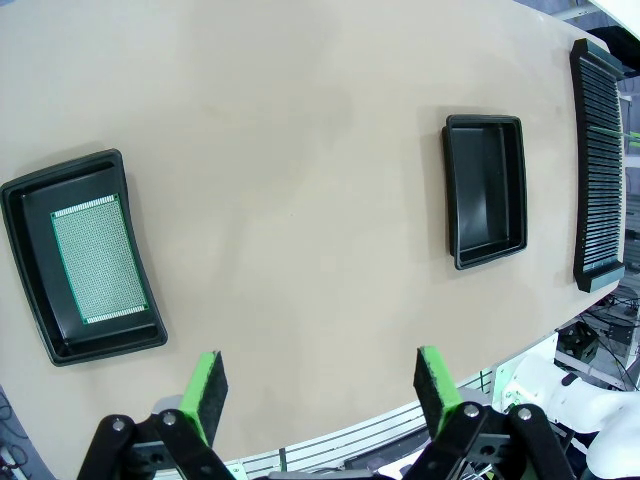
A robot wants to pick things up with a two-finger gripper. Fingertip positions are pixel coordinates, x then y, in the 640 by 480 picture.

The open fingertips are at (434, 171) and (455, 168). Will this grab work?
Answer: Yes

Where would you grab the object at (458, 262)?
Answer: [[431, 203], [463, 200]]

